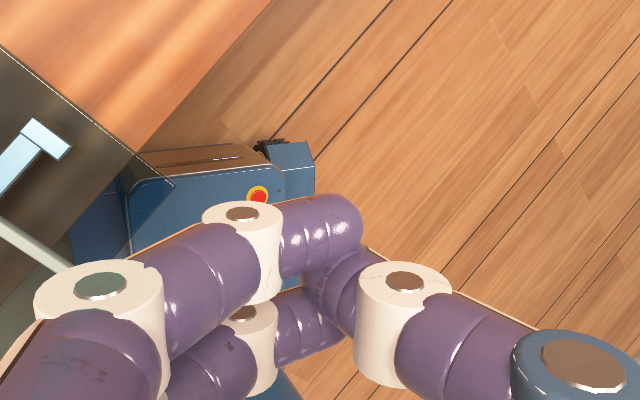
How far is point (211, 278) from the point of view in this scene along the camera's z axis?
0.285 ft

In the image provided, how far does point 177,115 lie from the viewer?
3.929 ft

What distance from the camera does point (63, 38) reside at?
35.9cm

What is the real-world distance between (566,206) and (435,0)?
1063 millimetres

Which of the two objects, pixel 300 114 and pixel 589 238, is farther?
pixel 589 238

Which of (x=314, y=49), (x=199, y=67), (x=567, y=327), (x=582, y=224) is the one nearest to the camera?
(x=199, y=67)

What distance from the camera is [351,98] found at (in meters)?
1.40

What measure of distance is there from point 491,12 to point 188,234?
1.62 meters

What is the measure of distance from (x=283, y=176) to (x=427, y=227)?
2.543 ft

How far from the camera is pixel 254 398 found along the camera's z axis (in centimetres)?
91.9

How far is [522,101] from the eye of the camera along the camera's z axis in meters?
1.72

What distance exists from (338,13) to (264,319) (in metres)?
1.29

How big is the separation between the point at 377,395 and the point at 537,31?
1.35 m

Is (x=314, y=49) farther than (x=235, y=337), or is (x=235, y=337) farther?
(x=314, y=49)

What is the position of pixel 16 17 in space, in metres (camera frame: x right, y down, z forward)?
(-0.200, -0.120, 0.343)

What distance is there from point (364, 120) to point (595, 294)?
63.50 inches

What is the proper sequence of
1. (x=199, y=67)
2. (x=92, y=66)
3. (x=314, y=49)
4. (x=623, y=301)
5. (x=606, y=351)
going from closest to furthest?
(x=606, y=351), (x=92, y=66), (x=199, y=67), (x=314, y=49), (x=623, y=301)

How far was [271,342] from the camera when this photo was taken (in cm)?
11.0

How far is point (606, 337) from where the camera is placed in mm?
2584

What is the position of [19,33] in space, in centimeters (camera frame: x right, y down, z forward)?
(-20.0, -11.1, 34.7)

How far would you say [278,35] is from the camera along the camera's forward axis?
4.083 feet

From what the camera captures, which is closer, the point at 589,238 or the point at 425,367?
the point at 425,367

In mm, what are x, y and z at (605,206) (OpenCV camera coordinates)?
(1189, 27, 2168)
